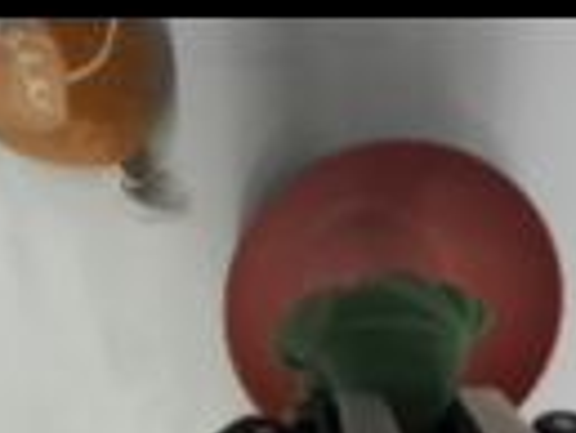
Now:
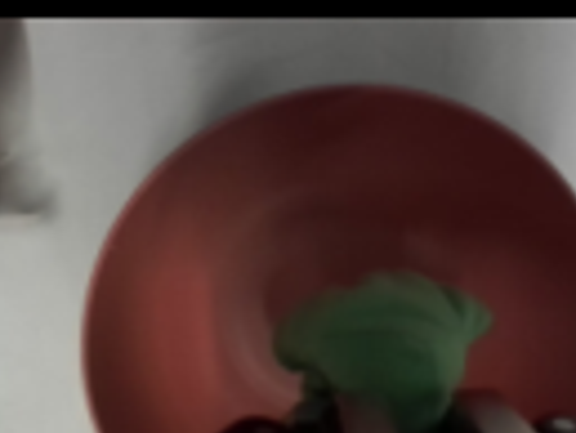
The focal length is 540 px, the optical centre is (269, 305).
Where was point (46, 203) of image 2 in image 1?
[182, 203]
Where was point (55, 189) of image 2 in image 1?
[188, 193]
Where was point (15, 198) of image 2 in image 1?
[161, 198]
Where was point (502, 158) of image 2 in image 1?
[494, 186]
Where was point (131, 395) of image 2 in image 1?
[245, 331]
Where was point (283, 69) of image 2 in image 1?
[350, 117]
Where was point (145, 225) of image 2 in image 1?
[266, 220]
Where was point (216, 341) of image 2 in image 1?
[294, 302]
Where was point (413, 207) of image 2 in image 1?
[435, 214]
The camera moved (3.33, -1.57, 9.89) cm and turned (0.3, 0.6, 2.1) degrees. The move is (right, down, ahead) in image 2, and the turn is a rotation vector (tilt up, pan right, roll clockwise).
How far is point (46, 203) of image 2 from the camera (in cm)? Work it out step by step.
Same point in image 1: (182, 203)
Lens distortion: small
With the camera's turn undone = (182, 203) rotated by (-0.3, -0.6, -2.1) degrees = (173, 209)
Parallax in x = 173 - 46 = 127 px
Pixels from centre = 173 - 269 = -96 px
Depth = (focal length × move right - pixels from centre × move ahead) / parallax = (540 × 3.33 - (-96) × 9.89) / 127 = (1798.2 - (-949.44)) / 127 = 2747.64 / 127 = 21.6 cm
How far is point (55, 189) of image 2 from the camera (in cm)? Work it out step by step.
Same point in image 1: (188, 193)
Lens distortion: small
With the camera's turn undone = (188, 193) rotated by (-0.3, -0.6, -2.1) degrees = (178, 199)
Parallax in x = 178 - 55 = 123 px
Pixels from centre = 178 - 269 = -91 px
Depth = (focal length × move right - pixels from centre × move ahead) / parallax = (540 × 3.33 - (-91) × 9.89) / 123 = (1798.2 - (-899.99)) / 123 = 2698.19 / 123 = 21.9 cm
